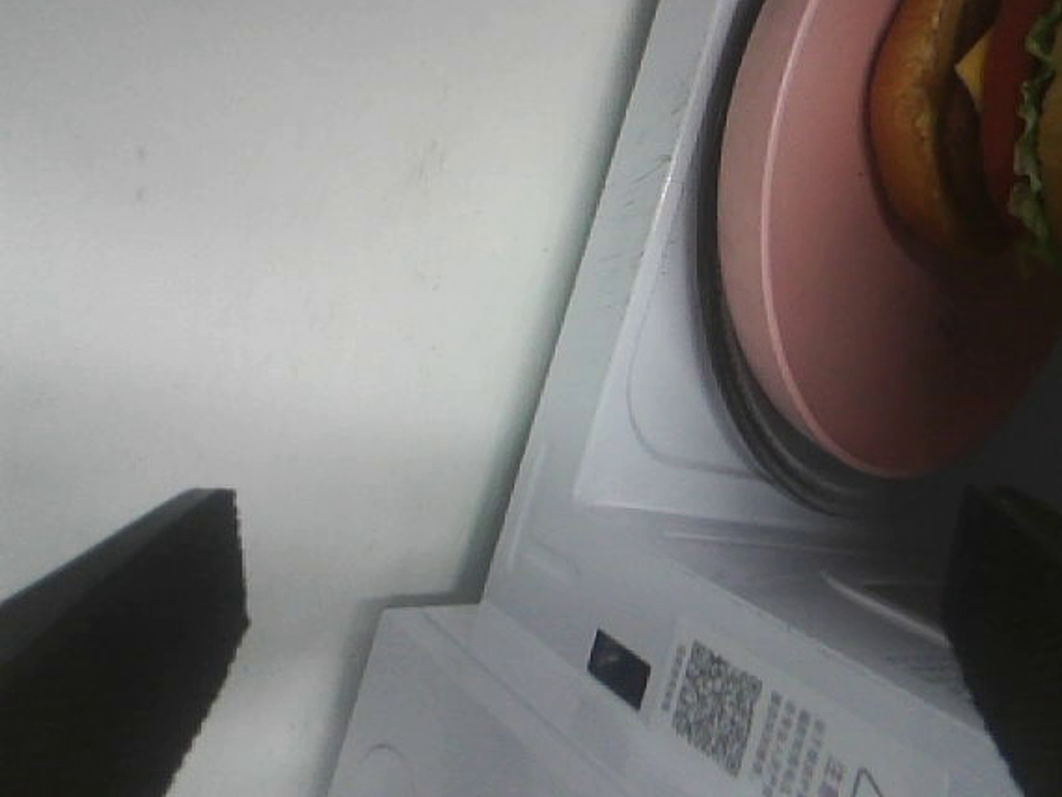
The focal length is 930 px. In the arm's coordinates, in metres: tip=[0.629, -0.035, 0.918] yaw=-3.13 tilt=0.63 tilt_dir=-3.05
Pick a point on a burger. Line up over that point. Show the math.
Burger: at (1044, 90)
Where the gripper would land: (209, 269)
Gap right in the picture ≈ 0.205 m
Gap up in the picture ≈ 0.047 m
Picture right, in the arm's axes = (cos(yaw), sin(yaw)) = (cos(-3.13), sin(-3.13)) = (-1.000, -0.012)
Picture up, in the arm's axes = (-sin(yaw), cos(yaw)) = (0.012, -1.000)
Move = gap right × picture right + gap up × picture up = 0.205 × (-1.000, -0.012) + 0.047 × (0.012, -1.000) = (-0.204, -0.049) m
Target = tip + move = (0.629, -0.035) + (-0.204, -0.049) = (0.425, -0.084) m
Distance to move = √((-0.204)² + (-0.049)²) = 0.210 m
Lined up before moving (within 0.02 m)? 0.210 ≥ 0.02, so no
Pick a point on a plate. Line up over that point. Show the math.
Plate: at (857, 276)
Where the gripper would land: (209, 269)
Gap right in the picture ≈ 0.203 m
Gap up in the picture ≈ -0.020 m
Picture right, in the arm's axes = (cos(yaw), sin(yaw)) = (cos(-3.13), sin(-3.13)) = (-1.000, -0.012)
Picture up, in the arm's axes = (-sin(yaw), cos(yaw)) = (0.012, -1.000)
Move = gap right × picture right + gap up × picture up = 0.203 × (-1.000, -0.012) + (-0.020) × (0.012, -1.000) = (-0.203, 0.018) m
Target = tip + move = (0.629, -0.035) + (-0.203, 0.018) = (0.426, -0.017) m
Distance to move = √((-0.203)² + 0.018²) = 0.204 m
Lined up before moving (within 0.02 m)? 0.204 ≥ 0.02, so no
